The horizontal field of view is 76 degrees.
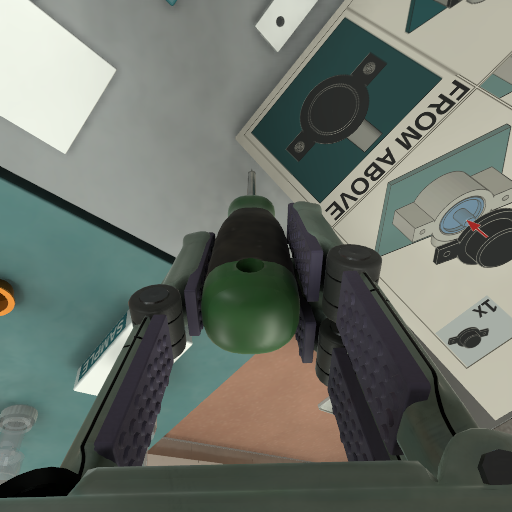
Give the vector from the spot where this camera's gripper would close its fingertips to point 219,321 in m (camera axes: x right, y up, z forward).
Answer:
(-0.009, -0.014, -0.032)

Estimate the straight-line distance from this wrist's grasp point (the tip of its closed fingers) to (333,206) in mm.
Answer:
154

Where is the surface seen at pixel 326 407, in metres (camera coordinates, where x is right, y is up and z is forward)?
(0.293, -0.631, 1.353)

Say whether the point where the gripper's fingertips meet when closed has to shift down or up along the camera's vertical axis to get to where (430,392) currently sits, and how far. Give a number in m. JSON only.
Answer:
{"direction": "down", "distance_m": 0.017}

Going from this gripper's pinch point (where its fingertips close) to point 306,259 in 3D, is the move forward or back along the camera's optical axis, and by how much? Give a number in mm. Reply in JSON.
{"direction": "back", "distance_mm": 28}

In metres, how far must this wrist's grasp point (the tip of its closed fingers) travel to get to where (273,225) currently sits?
0.02

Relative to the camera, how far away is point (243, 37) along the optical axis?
27.9cm

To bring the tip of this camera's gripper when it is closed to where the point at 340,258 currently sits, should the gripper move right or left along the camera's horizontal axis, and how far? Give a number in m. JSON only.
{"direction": "right", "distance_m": 0.025}

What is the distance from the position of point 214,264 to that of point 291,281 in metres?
0.03

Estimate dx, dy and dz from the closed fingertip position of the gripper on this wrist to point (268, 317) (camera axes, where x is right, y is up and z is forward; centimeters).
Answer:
(0.5, -1.3, -3.4)

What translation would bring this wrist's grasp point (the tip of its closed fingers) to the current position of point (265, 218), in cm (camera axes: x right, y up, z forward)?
(0.6, 2.2, 1.0)

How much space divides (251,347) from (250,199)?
3.61 inches

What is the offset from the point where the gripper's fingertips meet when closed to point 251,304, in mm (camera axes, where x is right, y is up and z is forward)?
(0, -9, -36)

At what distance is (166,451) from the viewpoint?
2081mm

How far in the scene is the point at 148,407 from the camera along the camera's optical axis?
0.07 m

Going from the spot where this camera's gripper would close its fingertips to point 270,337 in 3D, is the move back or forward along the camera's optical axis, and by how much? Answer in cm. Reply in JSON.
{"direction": "back", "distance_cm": 3.1}

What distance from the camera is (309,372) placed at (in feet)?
6.87

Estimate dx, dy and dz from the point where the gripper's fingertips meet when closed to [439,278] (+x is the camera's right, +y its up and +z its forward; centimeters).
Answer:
(12.6, -1.0, 9.0)

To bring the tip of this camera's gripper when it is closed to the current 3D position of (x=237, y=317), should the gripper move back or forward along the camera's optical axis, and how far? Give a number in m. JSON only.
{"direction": "back", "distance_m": 0.035}

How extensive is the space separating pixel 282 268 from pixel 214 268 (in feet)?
0.07
